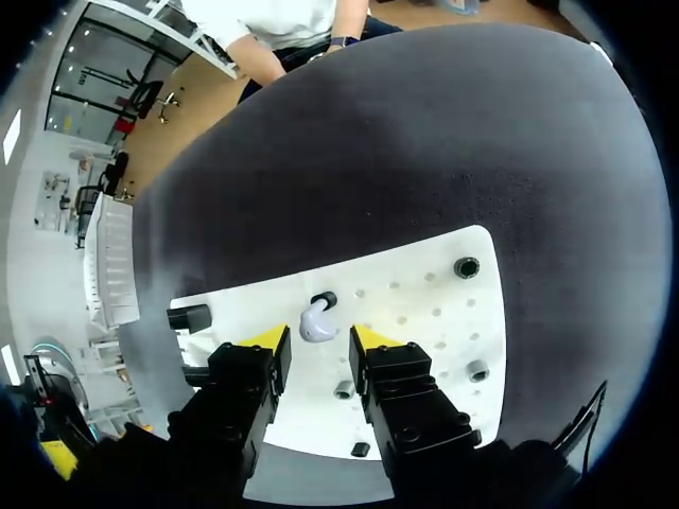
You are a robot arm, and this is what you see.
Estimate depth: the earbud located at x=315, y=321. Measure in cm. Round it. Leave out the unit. 10
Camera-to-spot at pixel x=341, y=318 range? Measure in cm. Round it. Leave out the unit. 13
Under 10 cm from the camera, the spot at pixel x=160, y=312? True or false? False
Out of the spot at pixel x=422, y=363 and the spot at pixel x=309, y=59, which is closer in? spot at pixel x=422, y=363
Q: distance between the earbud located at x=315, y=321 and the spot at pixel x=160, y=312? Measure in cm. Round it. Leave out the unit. 26
